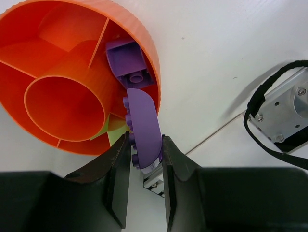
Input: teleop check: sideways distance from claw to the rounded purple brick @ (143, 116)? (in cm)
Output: 0.3cm to the left
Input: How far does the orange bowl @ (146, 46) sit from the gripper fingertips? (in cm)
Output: 7.5cm
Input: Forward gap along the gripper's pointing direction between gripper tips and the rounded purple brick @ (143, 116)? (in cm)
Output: 0.8cm
